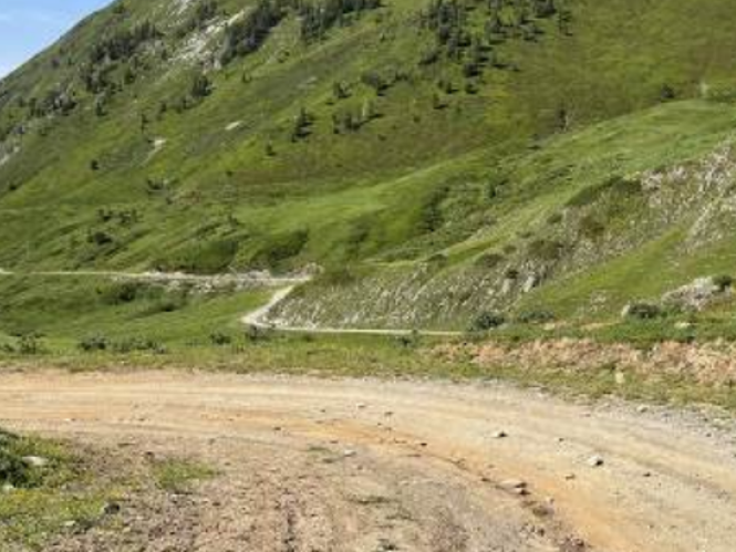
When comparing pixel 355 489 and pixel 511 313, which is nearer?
pixel 355 489

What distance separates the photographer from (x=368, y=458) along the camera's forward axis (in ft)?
79.5

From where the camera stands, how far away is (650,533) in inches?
694

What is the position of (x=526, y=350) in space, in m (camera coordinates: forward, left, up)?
(37.41, -5.65, -2.65)

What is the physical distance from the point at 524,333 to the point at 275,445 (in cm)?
1538

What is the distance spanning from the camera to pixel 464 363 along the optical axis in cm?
3790

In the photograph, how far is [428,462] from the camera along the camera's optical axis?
2361 cm

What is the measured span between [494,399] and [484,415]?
2115 millimetres

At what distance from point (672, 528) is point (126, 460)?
12.0 m

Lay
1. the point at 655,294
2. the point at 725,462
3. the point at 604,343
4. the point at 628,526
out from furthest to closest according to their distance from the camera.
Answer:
the point at 655,294, the point at 604,343, the point at 725,462, the point at 628,526

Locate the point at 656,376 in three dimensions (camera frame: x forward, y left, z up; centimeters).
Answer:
(3170, -880, -308)

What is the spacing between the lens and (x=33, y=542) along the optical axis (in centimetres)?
1639

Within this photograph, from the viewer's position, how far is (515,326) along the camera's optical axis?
44.2m

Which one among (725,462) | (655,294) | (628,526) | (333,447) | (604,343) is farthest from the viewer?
(655,294)

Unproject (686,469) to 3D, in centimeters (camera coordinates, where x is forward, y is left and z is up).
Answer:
(2143, -657, -400)

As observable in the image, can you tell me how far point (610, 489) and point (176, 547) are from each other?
8.49 m

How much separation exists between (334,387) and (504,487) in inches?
539

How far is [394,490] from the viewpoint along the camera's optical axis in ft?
69.4

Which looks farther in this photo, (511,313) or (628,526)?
(511,313)

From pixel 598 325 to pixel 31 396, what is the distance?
1977 cm

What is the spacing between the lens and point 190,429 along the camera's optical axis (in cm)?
2844

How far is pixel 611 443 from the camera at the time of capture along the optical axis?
24146 mm

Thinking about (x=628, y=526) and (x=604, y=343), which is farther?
(x=604, y=343)
